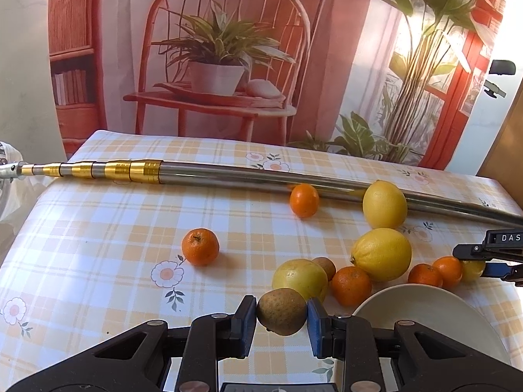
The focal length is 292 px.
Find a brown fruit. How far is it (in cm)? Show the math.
Pixel: (282, 311)
Edges: (265, 294), (300, 328)
Apparent span = sqrt((300 - 265)**2 + (328 - 294)**2) = 49 px
Actual span ~ 2.5 cm
Distance from the camera = focal length * actual span / apparent span = 292 * 2.5 / 49 = 14.9 cm
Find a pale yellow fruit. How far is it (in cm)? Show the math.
Pixel: (299, 278)
Edges: (276, 268), (328, 288)
Apparent span = sqrt((328 - 276)**2 + (288 - 268)**2) = 56 px
Actual span ~ 4.6 cm
Distance from the camera = focal length * actual span / apparent span = 292 * 4.6 / 56 = 24.0 cm
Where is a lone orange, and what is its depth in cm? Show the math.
Pixel: (200, 246)
Edges: (196, 228), (204, 266)
Apparent span = sqrt((204 - 196)**2 + (266 - 228)**2) = 39 px
Actual span ~ 3.5 cm
Distance from the camera = focal length * actual span / apparent span = 292 * 3.5 / 39 = 26.2 cm
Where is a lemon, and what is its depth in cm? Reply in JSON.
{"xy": [381, 254], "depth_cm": 26.0}
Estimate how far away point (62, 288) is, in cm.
21.7
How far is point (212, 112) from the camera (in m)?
0.70
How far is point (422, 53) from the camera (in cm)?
56.4
